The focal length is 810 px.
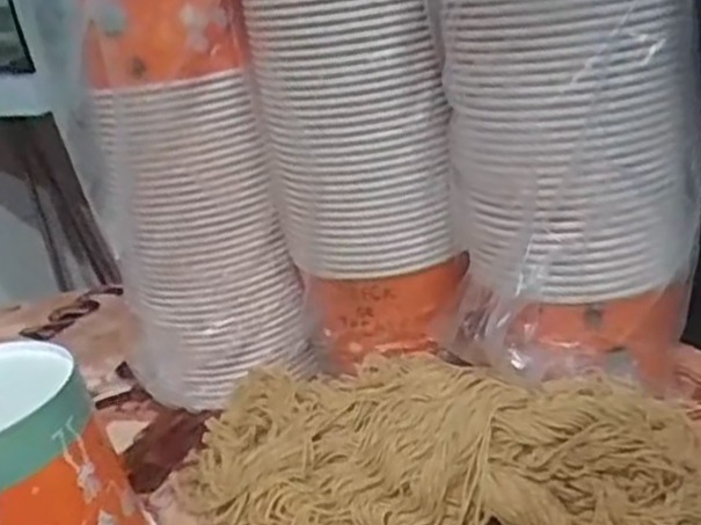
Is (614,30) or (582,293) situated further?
(582,293)

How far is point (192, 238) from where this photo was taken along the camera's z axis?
2.339 ft

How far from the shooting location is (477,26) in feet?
1.768

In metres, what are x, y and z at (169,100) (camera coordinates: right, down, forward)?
(-0.144, -0.130, 0.659)

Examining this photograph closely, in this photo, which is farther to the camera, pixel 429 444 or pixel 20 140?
pixel 20 140

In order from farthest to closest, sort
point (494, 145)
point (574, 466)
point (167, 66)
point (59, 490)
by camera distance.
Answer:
point (167, 66) → point (494, 145) → point (574, 466) → point (59, 490)

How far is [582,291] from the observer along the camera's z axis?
55.8cm

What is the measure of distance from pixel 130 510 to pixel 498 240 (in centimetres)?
29.6

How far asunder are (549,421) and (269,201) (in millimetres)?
320

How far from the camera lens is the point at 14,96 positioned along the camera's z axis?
49.94 inches

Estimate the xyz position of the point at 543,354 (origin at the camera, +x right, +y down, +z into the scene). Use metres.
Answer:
(0.138, 0.065, 0.573)

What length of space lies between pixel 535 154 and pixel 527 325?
12.2 cm

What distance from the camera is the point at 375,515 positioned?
542mm

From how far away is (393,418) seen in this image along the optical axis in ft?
1.828

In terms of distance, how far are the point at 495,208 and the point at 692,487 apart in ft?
0.717

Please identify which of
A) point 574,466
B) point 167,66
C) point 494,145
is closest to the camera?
point 574,466

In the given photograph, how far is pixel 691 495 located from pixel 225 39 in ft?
1.549

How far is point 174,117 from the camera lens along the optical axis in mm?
667

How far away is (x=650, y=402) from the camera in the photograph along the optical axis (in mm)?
580

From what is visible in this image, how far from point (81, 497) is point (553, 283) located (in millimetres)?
321

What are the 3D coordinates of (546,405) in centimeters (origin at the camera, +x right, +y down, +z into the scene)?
(12.8, 9.3, 52.9)

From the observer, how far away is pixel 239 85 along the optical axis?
2.184ft

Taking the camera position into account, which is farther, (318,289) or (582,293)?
(318,289)
